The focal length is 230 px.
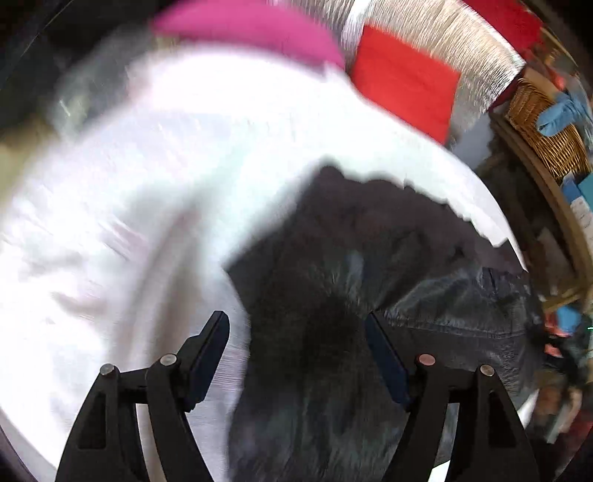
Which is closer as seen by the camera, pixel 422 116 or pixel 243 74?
pixel 243 74

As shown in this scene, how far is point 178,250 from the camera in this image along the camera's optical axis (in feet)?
0.541

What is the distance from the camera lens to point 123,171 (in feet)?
0.628

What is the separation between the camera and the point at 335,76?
38.3cm

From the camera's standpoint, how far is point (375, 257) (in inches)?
7.32

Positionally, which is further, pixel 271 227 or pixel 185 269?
pixel 271 227

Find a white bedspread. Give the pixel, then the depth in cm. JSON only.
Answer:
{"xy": [129, 207], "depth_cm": 17.2}

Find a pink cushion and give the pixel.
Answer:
[252,29]

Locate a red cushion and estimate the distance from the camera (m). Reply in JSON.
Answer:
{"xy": [403, 77], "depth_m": 0.493}

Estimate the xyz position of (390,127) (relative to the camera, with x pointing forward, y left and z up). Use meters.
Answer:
(0.445, -0.223, 0.299)

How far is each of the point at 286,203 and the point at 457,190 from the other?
0.457 meters

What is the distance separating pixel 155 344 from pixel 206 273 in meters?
0.069

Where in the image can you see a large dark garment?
(355, 267)

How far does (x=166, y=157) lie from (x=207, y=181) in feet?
0.233

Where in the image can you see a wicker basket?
(555, 152)

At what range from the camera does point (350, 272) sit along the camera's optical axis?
0.174 metres

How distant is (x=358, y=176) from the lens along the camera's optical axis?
0.981ft

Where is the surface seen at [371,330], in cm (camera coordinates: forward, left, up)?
(9.9, -3.6, -3.6)

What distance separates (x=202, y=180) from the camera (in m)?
0.209

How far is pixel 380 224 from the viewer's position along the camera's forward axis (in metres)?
0.212

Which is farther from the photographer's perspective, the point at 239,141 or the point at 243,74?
the point at 243,74

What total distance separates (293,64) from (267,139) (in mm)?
223
